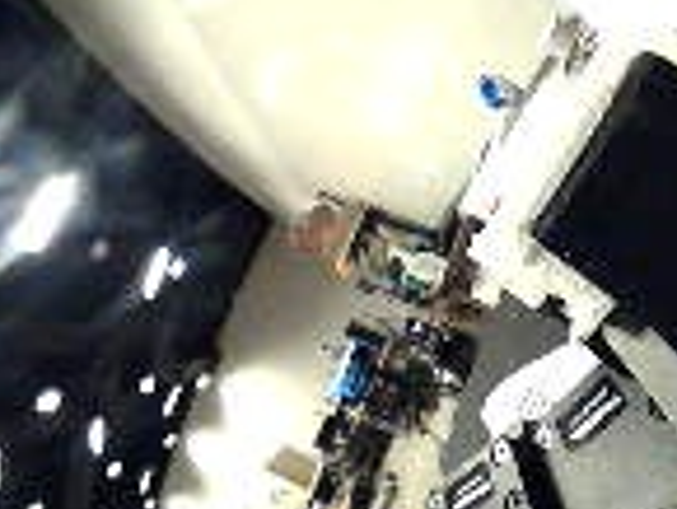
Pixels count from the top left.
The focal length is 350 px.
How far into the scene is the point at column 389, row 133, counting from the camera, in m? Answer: 1.409 m
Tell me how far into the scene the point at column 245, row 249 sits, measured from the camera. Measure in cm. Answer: 681.9 cm
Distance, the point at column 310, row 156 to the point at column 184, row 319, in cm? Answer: 470.8 cm
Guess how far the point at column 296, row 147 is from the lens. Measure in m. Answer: 2.101 m
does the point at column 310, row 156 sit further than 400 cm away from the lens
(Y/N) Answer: N
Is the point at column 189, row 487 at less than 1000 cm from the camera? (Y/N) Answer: Y
